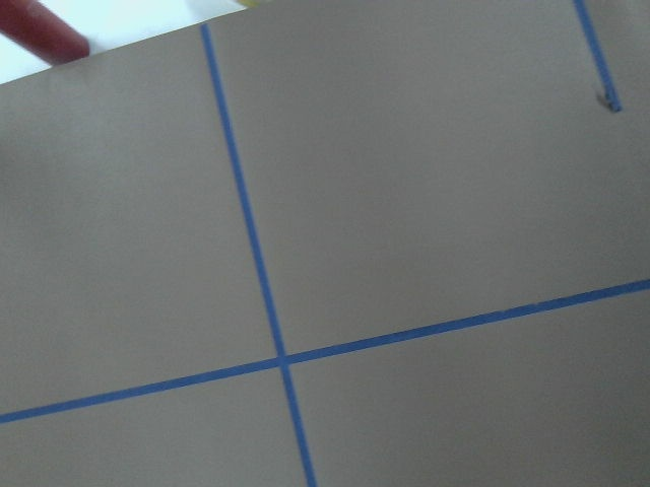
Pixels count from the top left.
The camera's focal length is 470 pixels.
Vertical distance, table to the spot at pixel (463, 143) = 0.000 m
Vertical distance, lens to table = 0.475 m
